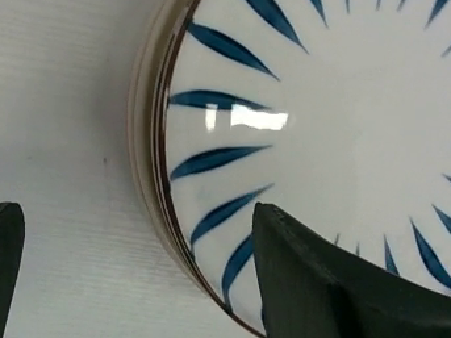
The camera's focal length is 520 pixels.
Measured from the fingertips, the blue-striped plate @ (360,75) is 13 centimetres away.
